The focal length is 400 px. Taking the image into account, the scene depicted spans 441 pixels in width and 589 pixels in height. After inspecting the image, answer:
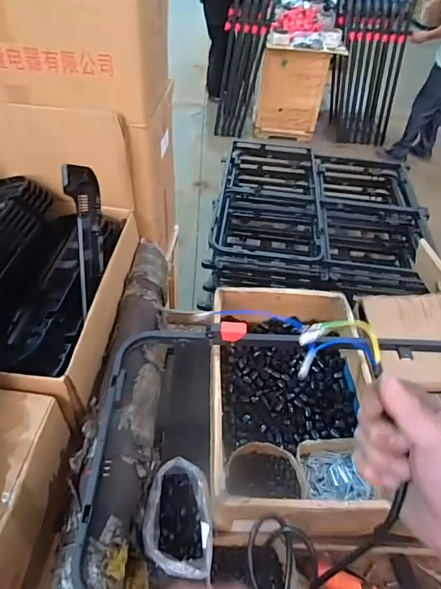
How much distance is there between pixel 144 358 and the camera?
2.811ft

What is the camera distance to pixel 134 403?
784mm

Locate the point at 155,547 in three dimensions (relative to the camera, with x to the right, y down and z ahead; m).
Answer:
(-0.117, 0.451, 0.717)

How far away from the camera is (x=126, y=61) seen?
82.4cm

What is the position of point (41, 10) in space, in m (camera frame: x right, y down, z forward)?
(-0.352, -0.557, 0.788)

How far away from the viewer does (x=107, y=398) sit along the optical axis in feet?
2.47

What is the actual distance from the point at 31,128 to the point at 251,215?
4.458 feet

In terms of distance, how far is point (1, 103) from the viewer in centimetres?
90.3

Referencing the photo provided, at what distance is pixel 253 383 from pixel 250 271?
924 millimetres

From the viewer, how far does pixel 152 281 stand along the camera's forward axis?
1044 mm

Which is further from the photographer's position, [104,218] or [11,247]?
[104,218]

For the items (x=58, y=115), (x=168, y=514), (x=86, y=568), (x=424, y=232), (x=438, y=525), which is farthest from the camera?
(x=424, y=232)

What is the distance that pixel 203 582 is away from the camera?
28.27 inches

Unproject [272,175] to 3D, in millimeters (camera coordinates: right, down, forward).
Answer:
(323, -731, 2471)

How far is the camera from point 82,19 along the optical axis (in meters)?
0.79

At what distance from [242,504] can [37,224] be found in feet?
2.46

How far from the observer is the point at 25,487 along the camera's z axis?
641 millimetres

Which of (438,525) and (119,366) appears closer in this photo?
(438,525)

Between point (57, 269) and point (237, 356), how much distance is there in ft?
1.62

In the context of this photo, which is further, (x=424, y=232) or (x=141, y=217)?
(x=424, y=232)

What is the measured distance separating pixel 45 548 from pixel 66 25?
99.8 centimetres

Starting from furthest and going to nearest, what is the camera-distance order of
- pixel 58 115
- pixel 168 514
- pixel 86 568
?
pixel 58 115 → pixel 168 514 → pixel 86 568

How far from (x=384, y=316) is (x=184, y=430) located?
58.7 centimetres
